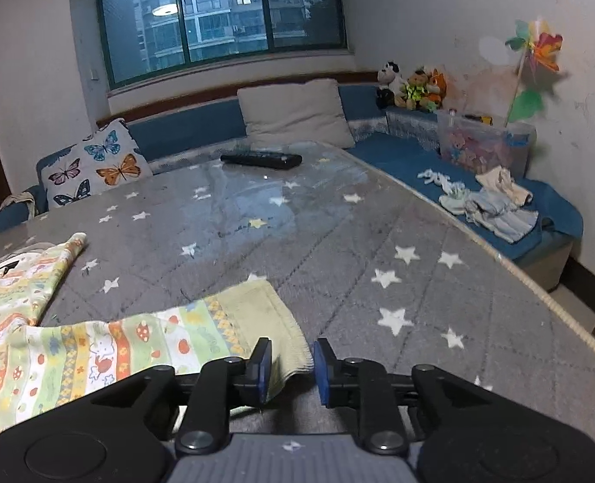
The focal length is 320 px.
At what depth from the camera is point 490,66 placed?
1.185m

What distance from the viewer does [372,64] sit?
2.203 meters

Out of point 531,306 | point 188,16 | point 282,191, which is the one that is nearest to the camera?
point 531,306

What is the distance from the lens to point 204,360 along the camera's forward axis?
17.6 centimetres

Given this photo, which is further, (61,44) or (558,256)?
(61,44)

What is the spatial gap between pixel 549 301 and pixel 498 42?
1.509 metres

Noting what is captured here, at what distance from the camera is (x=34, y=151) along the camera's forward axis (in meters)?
1.558

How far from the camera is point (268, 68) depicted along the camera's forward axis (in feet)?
7.514

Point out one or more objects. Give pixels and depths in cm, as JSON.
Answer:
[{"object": "black remote", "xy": [261, 160], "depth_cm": 52.0}, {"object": "beige pillow", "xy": [296, 113], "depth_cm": 172.6}, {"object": "pale green cuff", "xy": [274, 319], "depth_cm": 19.3}]

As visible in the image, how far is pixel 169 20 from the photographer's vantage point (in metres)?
2.047

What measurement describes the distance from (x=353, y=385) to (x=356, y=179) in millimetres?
370

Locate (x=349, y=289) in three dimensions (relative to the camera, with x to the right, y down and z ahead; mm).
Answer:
(38, 35, 232)

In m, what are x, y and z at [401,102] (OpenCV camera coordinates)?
(0.641, -0.869, 1.795)

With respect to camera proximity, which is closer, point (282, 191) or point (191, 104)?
point (282, 191)

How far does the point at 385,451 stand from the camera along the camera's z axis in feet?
0.163

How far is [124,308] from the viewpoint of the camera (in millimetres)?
237

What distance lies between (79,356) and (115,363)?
0.119 ft

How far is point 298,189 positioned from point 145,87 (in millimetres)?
2325
